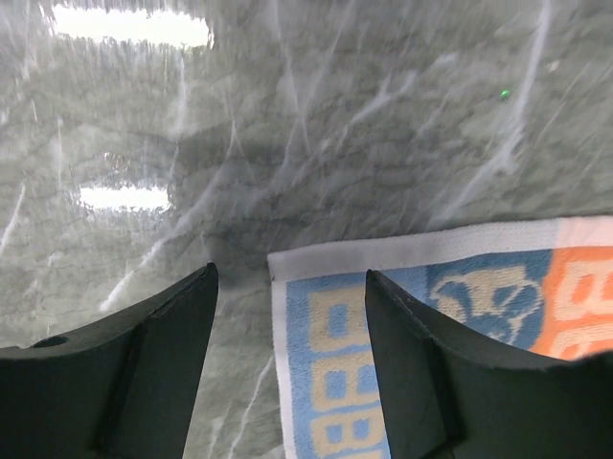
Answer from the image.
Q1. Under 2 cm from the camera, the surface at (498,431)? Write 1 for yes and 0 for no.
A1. 0

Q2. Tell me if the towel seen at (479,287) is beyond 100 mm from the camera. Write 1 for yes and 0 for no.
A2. 1

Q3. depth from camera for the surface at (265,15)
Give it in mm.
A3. 116 mm.

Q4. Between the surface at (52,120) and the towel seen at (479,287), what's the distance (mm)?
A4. 185 mm.

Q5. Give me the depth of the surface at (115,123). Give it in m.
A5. 0.125 m.

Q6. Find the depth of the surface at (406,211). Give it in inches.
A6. 6.0 in.

